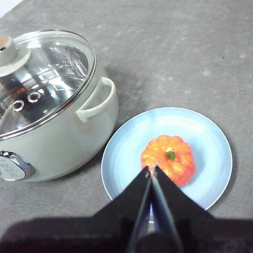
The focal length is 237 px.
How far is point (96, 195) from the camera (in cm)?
37.2
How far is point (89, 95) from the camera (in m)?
0.331
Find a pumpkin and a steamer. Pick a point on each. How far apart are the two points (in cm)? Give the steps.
Pumpkin: pixel (169, 157), depth ≈ 32.2 cm
Steamer: pixel (58, 137), depth ≈ 31.8 cm
Gap across the image ≈ 15.1 cm
Depth gap = 32.2 − 31.8 = 0.4 cm
Distance = √(gap across the image² + depth gap²) = √(15.1² + 0.4²) = 15.1 cm
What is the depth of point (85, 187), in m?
0.383
